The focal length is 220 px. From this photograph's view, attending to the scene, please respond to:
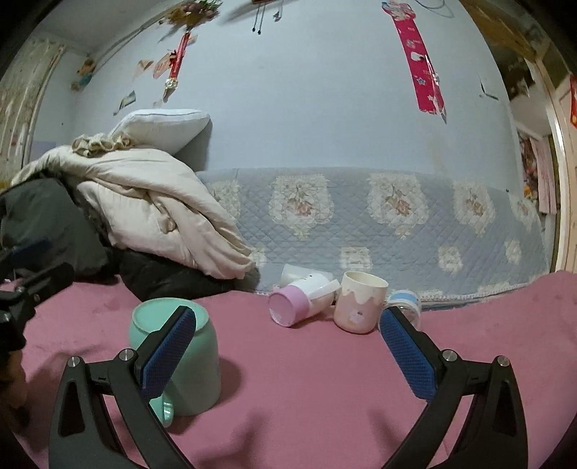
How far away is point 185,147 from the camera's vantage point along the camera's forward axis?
828mm

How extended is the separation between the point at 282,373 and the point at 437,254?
0.538 m

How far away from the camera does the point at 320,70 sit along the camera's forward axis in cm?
66.9

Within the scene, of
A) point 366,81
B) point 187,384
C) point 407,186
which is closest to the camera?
point 187,384

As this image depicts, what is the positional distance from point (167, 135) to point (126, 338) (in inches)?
25.59

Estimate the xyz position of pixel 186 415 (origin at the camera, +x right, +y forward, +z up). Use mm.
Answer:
(-93, 141, -159)

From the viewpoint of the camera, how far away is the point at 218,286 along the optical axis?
472 millimetres

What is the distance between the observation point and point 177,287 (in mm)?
394

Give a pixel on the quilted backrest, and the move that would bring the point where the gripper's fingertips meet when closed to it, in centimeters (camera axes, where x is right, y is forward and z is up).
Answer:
(397,217), offset (31.1, 44.9, 11.1)

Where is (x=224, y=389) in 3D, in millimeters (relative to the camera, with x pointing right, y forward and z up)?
(-68, 191, -156)

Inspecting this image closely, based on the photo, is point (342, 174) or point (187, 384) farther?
point (342, 174)

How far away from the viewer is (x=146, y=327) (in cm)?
14.0

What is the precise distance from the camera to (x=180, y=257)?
1.366 ft

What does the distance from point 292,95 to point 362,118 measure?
280 mm

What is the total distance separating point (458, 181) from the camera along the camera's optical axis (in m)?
0.549

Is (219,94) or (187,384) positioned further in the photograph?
(219,94)

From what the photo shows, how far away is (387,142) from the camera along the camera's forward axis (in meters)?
0.656

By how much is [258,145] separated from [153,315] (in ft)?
2.407

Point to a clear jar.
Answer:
[408, 303]
